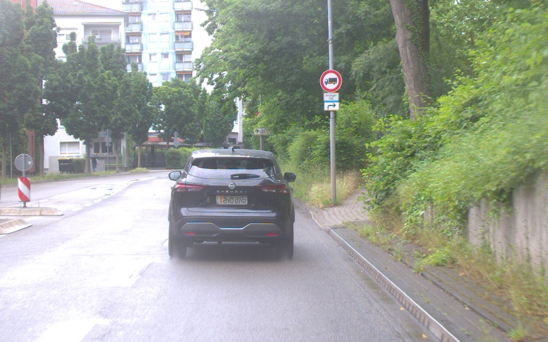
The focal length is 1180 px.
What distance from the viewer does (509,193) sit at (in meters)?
11.3

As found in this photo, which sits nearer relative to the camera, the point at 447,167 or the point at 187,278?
the point at 187,278

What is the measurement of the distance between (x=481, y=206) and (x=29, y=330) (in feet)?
17.9

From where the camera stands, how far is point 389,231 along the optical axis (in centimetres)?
1840

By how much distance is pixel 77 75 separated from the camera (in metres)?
76.2

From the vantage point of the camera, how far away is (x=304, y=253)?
1672 centimetres

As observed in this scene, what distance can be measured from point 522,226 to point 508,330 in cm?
227

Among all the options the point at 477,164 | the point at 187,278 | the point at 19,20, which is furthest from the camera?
the point at 19,20

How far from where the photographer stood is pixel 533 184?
34.9ft

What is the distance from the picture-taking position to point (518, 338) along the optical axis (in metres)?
8.63

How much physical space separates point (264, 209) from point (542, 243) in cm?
604

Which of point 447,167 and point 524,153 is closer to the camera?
point 524,153

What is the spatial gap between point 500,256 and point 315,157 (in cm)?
3058

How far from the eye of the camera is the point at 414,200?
59.6 ft

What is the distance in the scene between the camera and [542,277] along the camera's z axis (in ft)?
33.8

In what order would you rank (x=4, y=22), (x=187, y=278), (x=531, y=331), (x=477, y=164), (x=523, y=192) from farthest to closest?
(x=4, y=22)
(x=187, y=278)
(x=477, y=164)
(x=523, y=192)
(x=531, y=331)

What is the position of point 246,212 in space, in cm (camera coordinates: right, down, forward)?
(-37, 57, 1603)

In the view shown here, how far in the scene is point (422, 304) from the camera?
36.9ft

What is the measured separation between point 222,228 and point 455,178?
3.41 meters

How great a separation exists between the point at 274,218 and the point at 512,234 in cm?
472

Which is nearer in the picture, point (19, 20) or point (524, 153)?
point (524, 153)

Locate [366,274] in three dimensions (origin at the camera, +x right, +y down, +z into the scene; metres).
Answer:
(1.18, 1.32, 15.13)

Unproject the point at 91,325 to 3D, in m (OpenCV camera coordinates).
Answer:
(-1.61, 1.36, 10.41)
